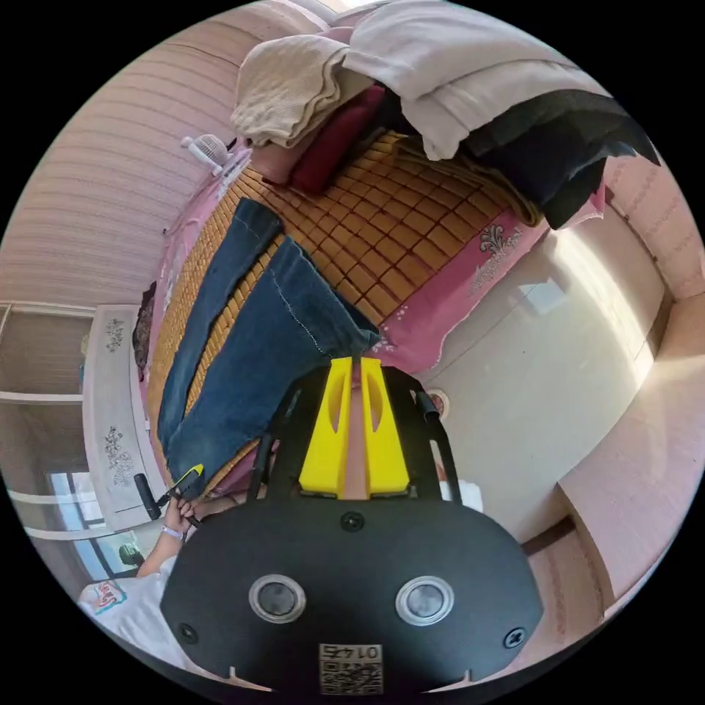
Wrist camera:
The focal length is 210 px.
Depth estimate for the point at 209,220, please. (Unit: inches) 19.9 inches
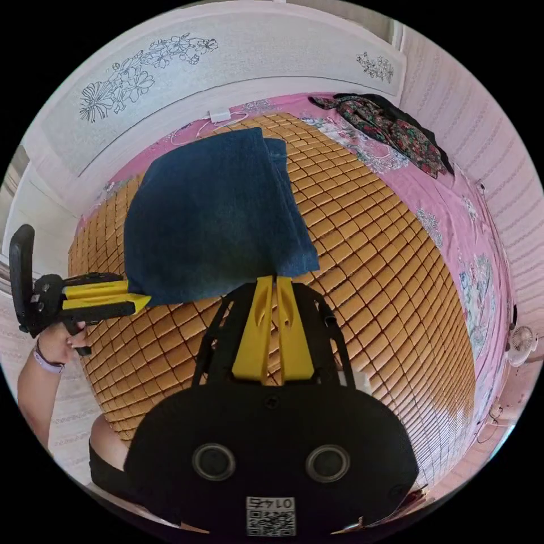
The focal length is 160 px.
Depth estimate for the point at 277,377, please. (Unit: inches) 6.9 inches
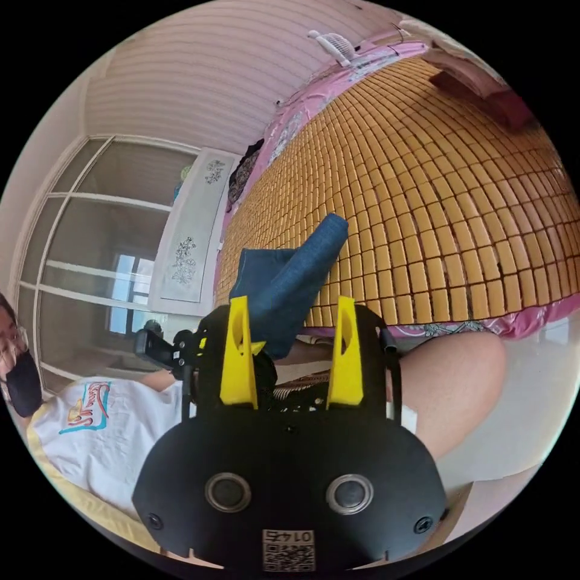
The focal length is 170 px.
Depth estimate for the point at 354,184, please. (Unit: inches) 10.0 inches
